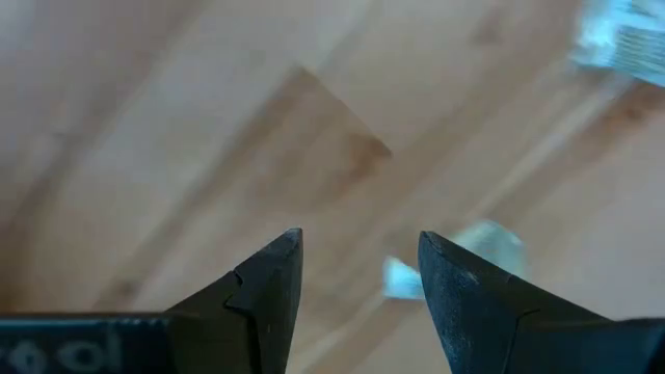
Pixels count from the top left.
The stray packet at [619, 41] lies at roughly 10.8cm from the camera.
To aim directly at the stray packet at [619, 41], the end effector must shift, in its own camera frame, up.
The sideways correction needed to align the end effector with the stray packet at [619, 41] is 8.2cm to the right.
